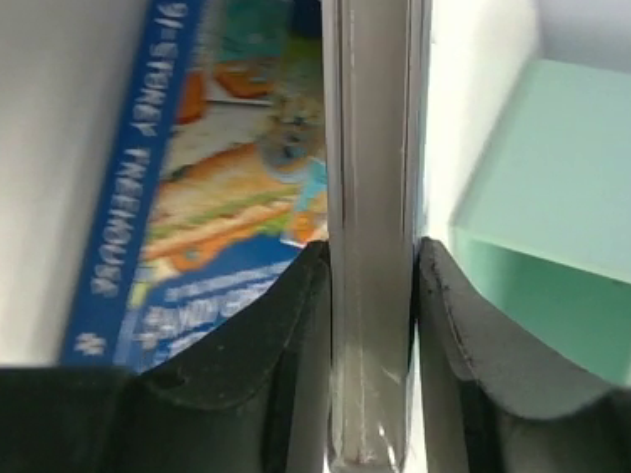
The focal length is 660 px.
how far past the spot at 365,180 is the spot at 536,230, depth-wise about 17.5 inches
Range to the spot at 213,264? about 9.2 inches
How far off is the spot at 467,111 from whoever took this picture? about 20.9 inches
How far off is the spot at 111,10 from whoever took this picture? about 7.5 inches
Which is the far one, the spot at 457,126 or the spot at 373,304? the spot at 457,126
